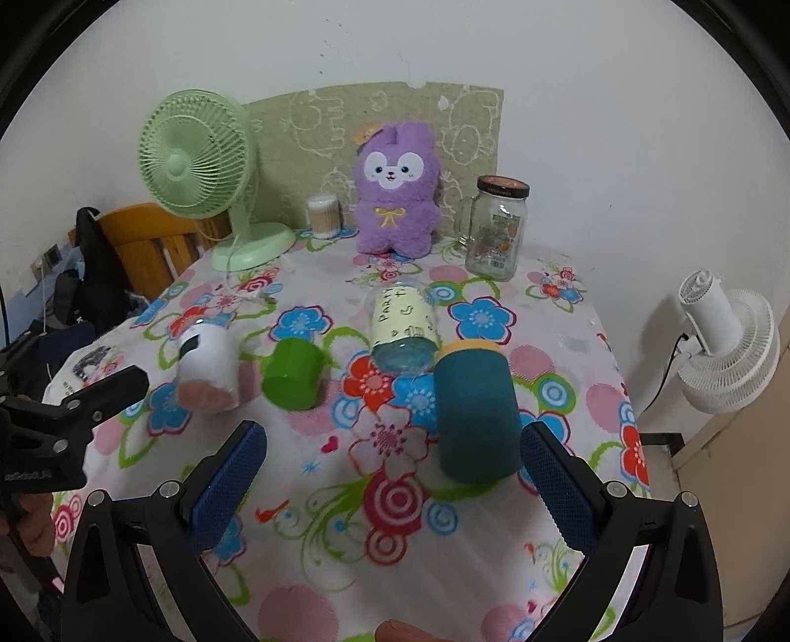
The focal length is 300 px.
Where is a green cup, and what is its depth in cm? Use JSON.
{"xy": [294, 376], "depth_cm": 23.0}
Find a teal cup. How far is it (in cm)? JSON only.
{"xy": [477, 413], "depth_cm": 19.8}
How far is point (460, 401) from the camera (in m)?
0.209
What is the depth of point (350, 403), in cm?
26.4
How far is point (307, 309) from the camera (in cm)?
37.0
